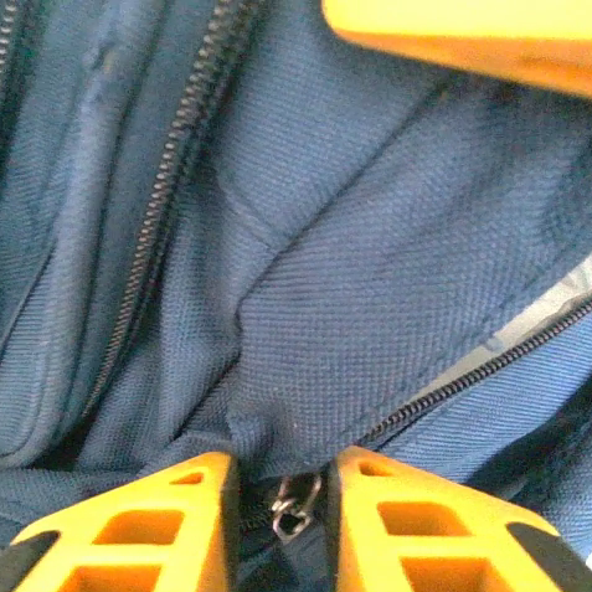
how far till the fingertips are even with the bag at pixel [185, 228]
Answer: 0.012 m
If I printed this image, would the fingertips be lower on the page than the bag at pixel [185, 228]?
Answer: yes
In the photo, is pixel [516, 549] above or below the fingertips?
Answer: below
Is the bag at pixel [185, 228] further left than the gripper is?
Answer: yes
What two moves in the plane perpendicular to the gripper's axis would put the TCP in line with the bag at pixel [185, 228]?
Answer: left 0.016 m / up 0.045 m
